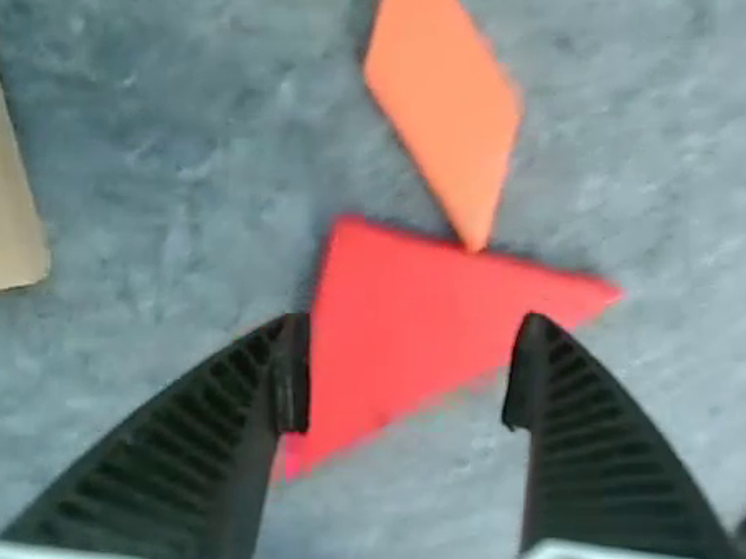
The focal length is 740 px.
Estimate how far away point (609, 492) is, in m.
0.086
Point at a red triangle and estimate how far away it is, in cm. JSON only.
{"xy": [421, 327], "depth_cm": 17.3}
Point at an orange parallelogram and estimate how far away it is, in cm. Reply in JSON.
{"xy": [446, 104], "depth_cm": 16.4}
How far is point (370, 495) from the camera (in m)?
0.190
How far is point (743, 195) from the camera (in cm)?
17.3
